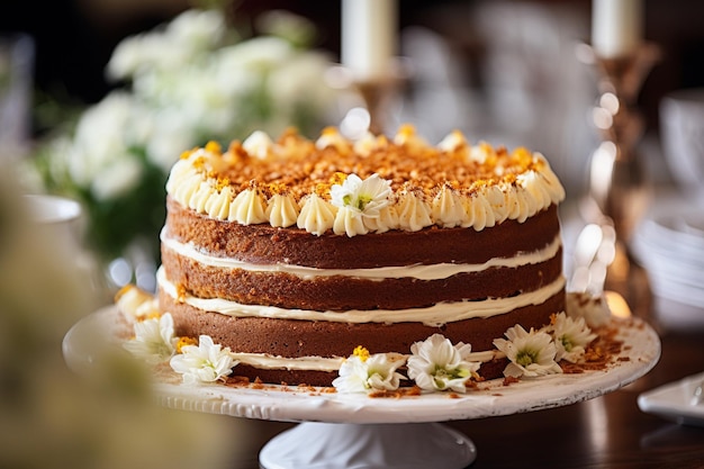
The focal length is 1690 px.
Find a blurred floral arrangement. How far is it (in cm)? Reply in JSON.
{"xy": [180, 116], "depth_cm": 140.2}
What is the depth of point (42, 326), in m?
0.518
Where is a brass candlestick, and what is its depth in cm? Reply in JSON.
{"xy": [620, 168], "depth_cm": 122.8}
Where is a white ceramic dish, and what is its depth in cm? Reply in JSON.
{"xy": [378, 406], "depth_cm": 83.5}
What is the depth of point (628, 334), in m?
0.992
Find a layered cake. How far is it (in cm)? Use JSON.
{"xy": [357, 247], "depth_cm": 88.1}
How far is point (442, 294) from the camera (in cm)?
89.1
